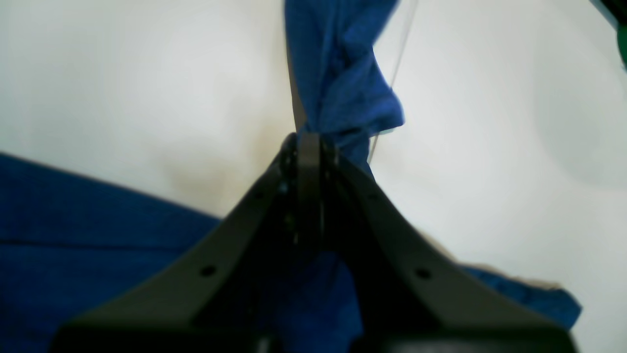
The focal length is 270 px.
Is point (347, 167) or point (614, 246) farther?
point (614, 246)

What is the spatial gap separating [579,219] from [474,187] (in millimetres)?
89

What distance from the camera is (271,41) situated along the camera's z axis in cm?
18.8

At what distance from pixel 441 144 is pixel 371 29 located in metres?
0.098

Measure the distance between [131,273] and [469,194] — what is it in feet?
0.835

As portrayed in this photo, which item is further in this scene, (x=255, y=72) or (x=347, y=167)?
(x=255, y=72)

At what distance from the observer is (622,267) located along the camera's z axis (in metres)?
0.211

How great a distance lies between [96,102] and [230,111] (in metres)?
0.099

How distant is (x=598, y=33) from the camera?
0.197 m

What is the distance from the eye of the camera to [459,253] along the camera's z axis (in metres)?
0.206

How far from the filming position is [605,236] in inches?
8.19

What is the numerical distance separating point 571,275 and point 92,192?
1.221 ft

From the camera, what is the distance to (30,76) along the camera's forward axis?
19.2cm

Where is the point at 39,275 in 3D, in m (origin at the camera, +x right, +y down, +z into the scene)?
(-0.187, 0.067, 0.180)

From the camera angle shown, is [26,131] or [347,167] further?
[26,131]

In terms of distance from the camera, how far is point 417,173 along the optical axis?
20.1cm

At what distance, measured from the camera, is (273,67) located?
19.0 centimetres

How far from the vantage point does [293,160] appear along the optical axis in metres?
0.104

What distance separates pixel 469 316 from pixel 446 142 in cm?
17.5

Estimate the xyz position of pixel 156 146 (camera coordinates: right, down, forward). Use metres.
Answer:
(-0.116, -0.022, 0.197)

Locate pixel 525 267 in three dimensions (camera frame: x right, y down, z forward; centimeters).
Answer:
(16.5, 7.1, 20.8)
